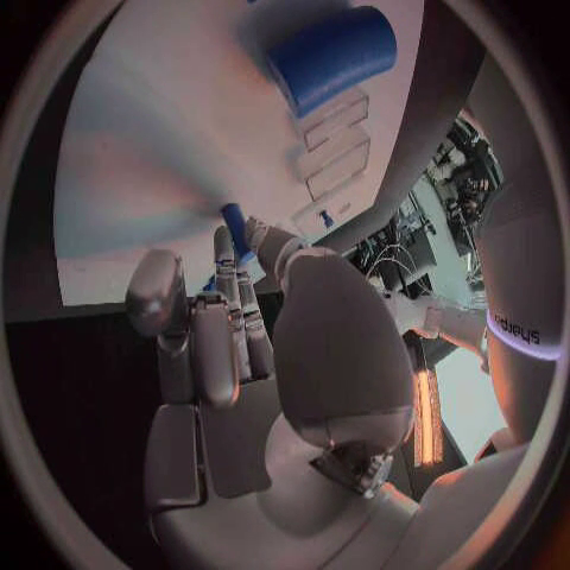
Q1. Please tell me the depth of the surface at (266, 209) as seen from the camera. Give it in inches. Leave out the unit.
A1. 6.7

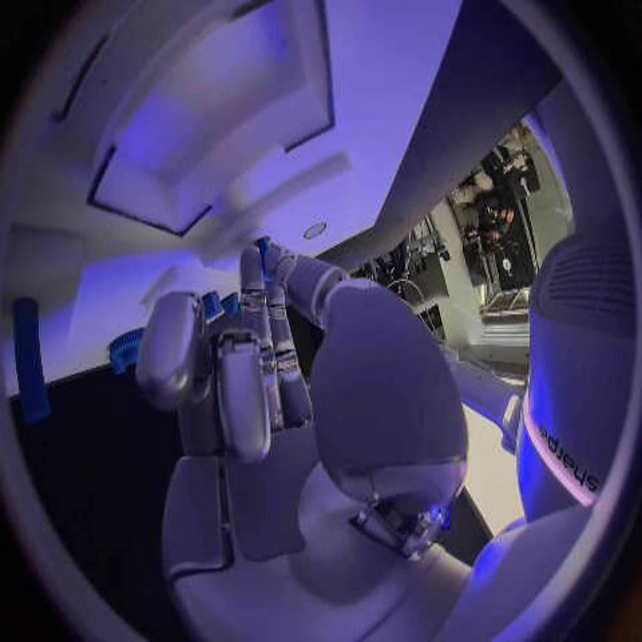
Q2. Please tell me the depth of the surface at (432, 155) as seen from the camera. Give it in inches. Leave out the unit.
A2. 4.5

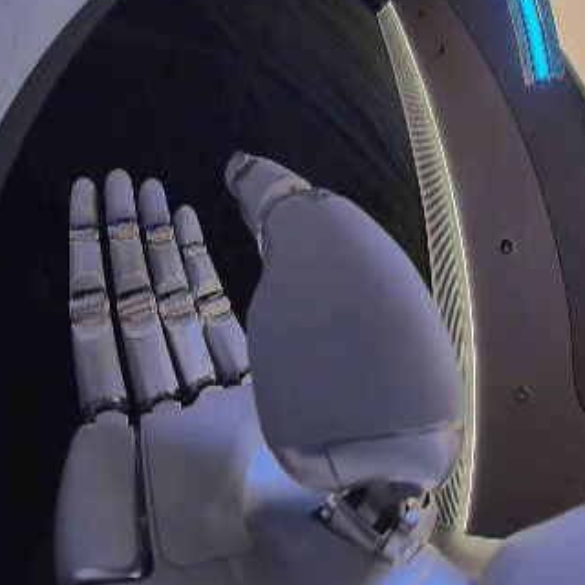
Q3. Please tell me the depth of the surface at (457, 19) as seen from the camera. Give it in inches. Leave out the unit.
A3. 50.8

